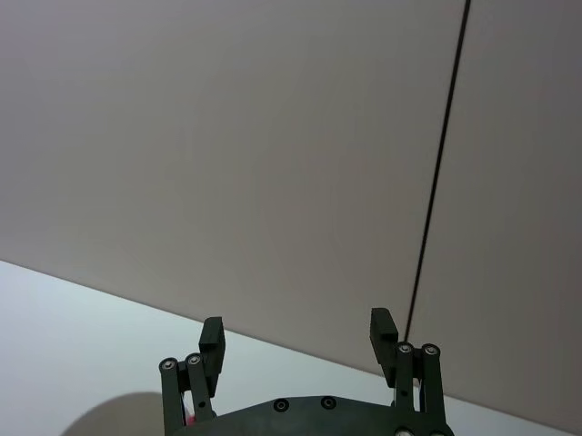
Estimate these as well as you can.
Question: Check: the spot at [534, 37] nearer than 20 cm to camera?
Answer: No

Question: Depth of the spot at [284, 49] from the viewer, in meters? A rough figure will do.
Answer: Around 0.35 m

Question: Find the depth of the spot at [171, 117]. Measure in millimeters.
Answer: Around 429 mm

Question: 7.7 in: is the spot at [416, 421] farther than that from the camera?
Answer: No

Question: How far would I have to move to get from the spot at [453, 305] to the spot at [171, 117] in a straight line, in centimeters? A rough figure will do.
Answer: Around 38 cm

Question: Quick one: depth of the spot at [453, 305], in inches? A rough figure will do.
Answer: Around 14 in

